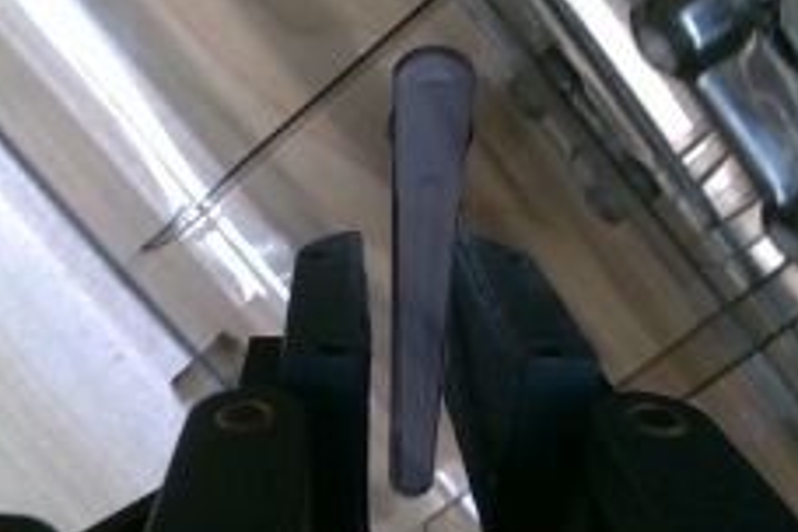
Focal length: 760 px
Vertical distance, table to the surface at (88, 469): 0.0 cm
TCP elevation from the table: 5.7 cm
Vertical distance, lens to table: 16.7 cm
